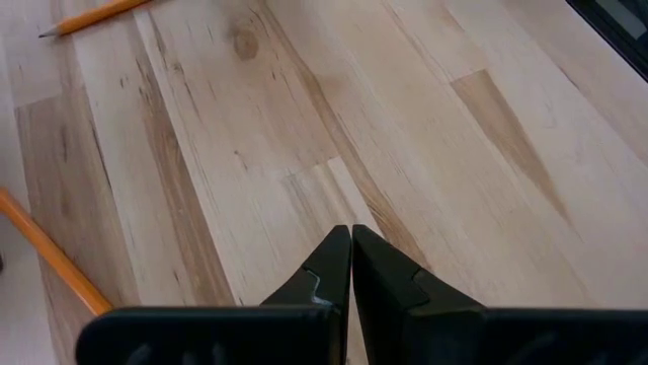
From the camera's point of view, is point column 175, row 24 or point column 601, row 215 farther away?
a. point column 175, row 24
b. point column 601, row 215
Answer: a
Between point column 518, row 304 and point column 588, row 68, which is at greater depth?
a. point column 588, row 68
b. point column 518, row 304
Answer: a
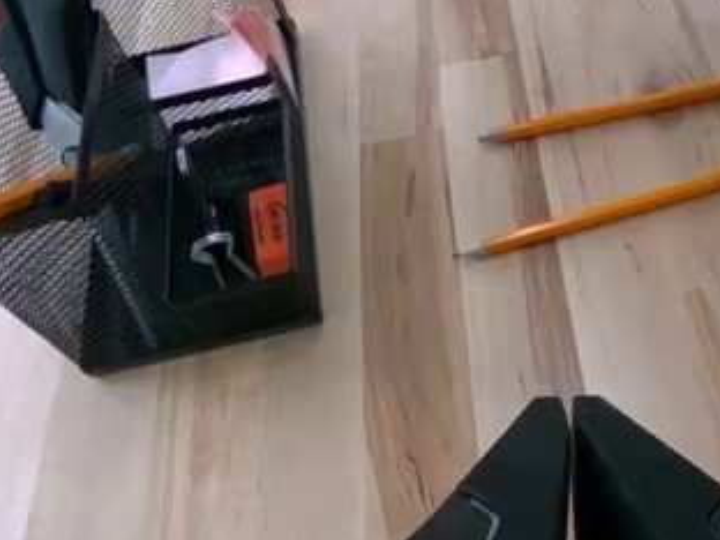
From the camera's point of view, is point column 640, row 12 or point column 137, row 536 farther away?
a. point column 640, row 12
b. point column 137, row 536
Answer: a
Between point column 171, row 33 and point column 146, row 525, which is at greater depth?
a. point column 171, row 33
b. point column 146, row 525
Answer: a
